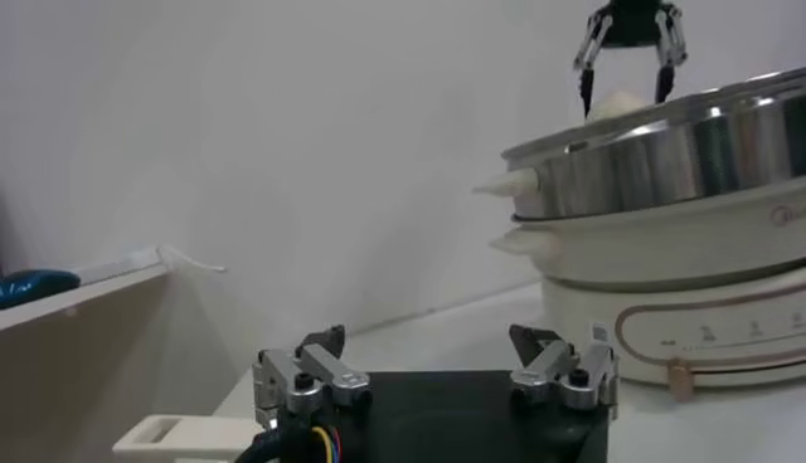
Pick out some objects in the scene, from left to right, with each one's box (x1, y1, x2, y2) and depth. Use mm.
1. white power strip: [72, 247, 162, 286]; 701 mm
2. white plastic handle: [112, 415, 263, 463]; 322 mm
3. white plastic handle: [472, 169, 539, 198]; 388 mm
4. white plastic handle: [490, 229, 560, 262]; 374 mm
5. white electric steamer pot: [492, 69, 806, 396]; 301 mm

